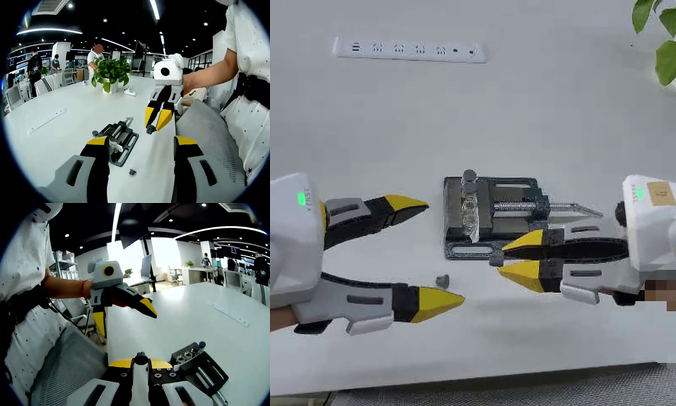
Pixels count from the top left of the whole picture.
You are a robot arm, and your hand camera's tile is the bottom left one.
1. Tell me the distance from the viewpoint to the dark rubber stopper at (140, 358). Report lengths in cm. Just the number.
10.9
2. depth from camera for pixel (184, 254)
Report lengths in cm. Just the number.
455.8
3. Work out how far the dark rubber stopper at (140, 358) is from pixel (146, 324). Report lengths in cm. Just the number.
31.7
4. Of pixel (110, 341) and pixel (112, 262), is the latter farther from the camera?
No
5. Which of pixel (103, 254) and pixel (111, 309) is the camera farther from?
pixel (103, 254)
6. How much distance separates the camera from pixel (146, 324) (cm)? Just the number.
42.2
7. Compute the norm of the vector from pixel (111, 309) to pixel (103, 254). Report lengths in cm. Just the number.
418.9
